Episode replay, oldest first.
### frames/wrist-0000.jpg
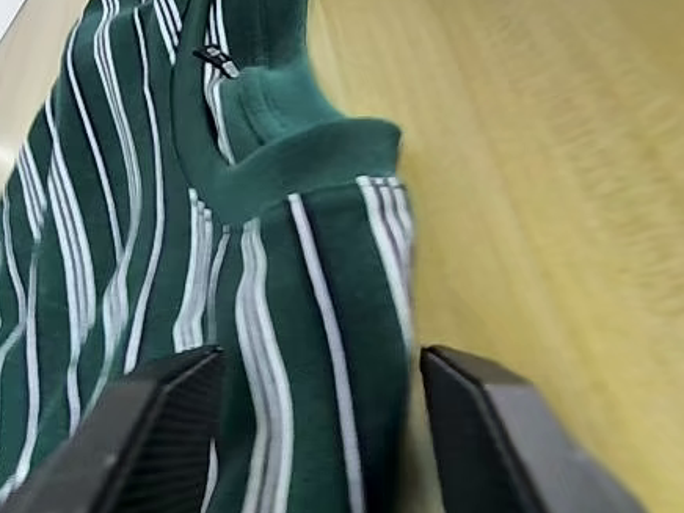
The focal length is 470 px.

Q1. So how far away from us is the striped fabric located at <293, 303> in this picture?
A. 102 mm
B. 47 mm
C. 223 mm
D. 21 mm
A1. A

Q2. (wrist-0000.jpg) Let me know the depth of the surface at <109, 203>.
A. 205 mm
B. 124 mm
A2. A

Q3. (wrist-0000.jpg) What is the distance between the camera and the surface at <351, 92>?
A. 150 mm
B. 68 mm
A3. A

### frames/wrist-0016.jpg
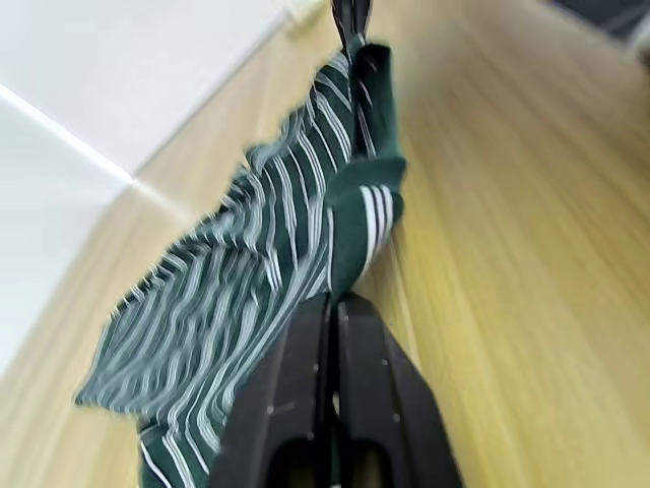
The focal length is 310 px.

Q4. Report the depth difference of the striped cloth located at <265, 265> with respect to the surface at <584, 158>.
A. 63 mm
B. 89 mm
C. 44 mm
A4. A

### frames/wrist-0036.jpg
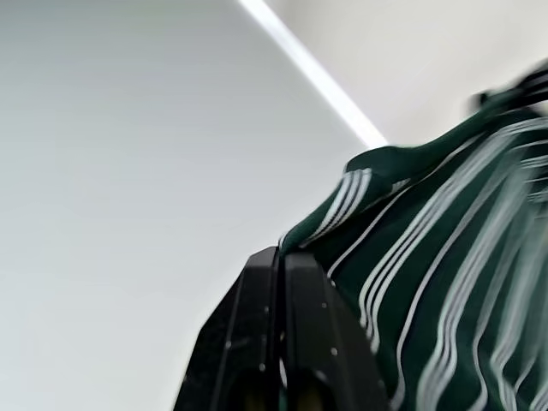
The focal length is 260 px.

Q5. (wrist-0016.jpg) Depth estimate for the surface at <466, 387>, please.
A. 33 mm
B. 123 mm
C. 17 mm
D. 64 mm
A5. B

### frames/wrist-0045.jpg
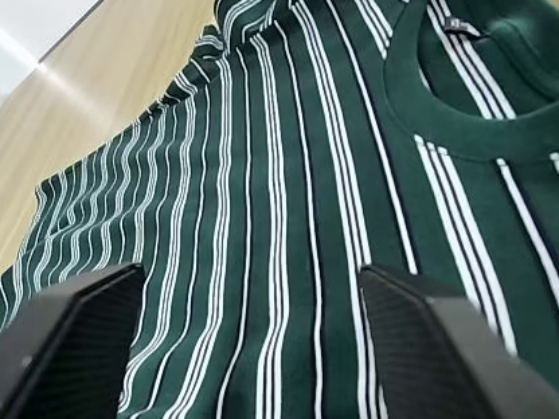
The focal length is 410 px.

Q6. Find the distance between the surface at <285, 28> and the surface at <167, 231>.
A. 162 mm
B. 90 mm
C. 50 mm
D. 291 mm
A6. A

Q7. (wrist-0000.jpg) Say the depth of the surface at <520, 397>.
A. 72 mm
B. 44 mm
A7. A

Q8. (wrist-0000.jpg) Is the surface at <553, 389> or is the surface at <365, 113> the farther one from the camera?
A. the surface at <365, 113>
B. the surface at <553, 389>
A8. A

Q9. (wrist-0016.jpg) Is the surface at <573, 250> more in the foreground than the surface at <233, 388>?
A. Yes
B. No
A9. A

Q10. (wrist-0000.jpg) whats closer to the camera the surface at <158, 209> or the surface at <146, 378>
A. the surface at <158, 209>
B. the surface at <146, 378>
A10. B

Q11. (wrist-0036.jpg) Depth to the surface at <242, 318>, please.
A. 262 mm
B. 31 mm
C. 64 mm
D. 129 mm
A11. C

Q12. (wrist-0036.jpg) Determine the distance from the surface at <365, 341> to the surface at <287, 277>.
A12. 25 mm

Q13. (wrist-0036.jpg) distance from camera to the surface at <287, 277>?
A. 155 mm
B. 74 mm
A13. B

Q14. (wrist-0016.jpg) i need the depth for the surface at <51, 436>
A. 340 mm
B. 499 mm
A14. A

